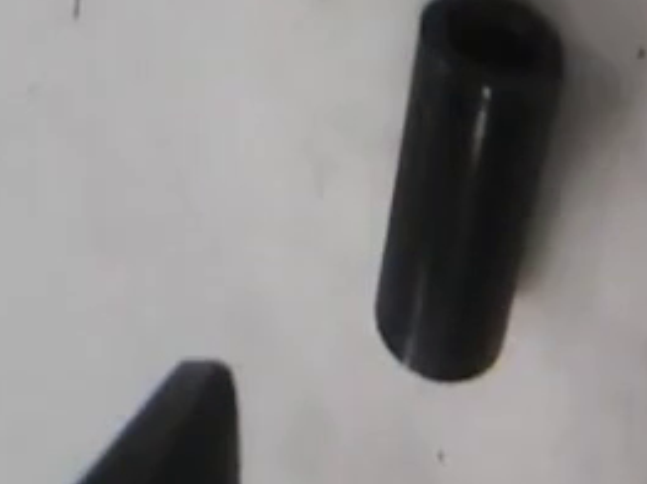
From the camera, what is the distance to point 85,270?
19.5 centimetres

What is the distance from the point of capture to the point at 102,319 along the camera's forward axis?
0.652ft

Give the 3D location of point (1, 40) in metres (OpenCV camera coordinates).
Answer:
(-0.045, -0.029, 0.179)

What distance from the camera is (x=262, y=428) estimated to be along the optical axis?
0.190 meters

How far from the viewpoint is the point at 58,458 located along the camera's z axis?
0.226 meters

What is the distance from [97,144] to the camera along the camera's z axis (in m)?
0.179

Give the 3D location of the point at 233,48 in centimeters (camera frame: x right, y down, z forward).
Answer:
(-1.1, -2.4, 15.4)

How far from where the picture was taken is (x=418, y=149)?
0.420 ft

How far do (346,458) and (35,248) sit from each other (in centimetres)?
5.9

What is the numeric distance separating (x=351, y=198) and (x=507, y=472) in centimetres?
4.2

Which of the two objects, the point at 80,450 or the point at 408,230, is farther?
the point at 80,450

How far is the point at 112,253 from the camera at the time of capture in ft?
0.619

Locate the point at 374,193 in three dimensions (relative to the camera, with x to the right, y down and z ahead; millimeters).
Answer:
(6, -6, 154)

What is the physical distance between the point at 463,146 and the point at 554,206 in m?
0.020

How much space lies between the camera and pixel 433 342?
0.456ft

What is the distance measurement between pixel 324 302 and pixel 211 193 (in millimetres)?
21

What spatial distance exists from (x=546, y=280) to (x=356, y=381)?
38mm

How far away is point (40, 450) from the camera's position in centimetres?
22.8

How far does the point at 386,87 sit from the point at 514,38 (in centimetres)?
2.3

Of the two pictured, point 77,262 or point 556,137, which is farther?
point 77,262
